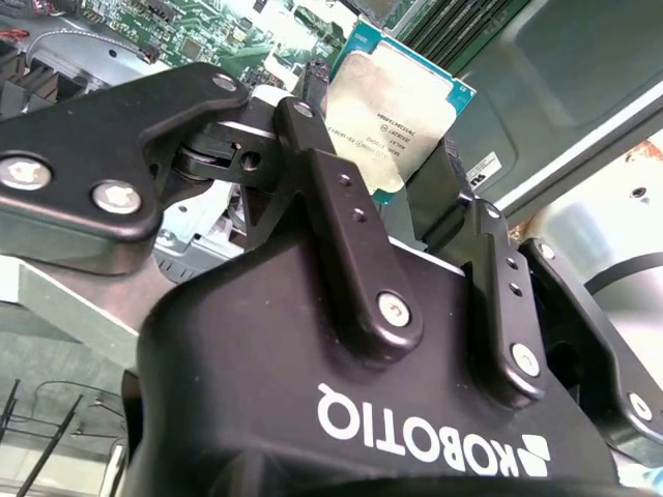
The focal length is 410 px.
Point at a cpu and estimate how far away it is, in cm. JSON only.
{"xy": [402, 91], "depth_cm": 14.9}
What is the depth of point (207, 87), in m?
0.11
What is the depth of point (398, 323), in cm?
6.9
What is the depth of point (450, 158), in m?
0.16
